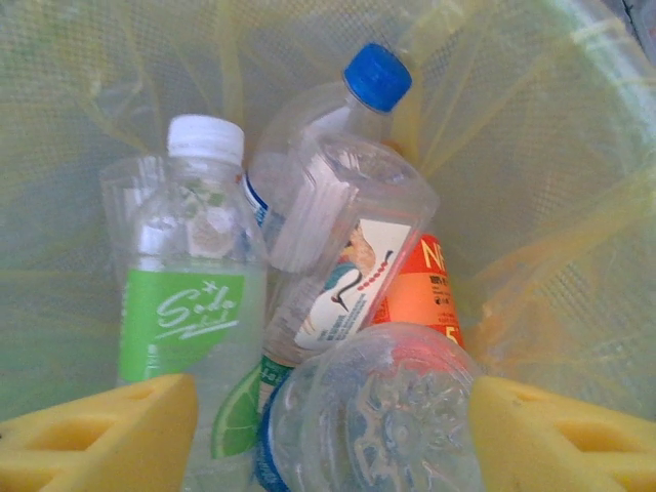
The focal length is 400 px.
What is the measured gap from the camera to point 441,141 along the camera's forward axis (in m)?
0.215

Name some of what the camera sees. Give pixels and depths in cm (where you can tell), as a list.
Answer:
- green-labelled bottle (185,308): 14.8 cm
- clear bottle (374,410)
- blue-capped bottle (376,77): 18.2 cm

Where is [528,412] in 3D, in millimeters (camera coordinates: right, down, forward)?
(35, 31, 72)

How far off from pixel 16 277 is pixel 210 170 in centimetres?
10.2

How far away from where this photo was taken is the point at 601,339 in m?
0.126

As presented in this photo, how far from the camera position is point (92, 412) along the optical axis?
7.1 cm

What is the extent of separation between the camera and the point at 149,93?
20.6cm

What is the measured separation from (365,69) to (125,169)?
0.131 metres

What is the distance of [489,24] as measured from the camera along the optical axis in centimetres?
14.3

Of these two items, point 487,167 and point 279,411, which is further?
point 487,167

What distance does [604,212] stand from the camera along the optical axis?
0.411 feet

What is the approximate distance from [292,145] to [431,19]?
8.1 cm

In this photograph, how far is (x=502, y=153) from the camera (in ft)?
0.561

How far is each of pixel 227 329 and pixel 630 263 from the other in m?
0.136

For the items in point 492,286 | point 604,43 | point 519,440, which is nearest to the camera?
point 519,440

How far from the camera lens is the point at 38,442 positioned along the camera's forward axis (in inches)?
2.54

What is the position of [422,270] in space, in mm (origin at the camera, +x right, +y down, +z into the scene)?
(48, 14, 210)

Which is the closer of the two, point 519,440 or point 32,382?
point 519,440
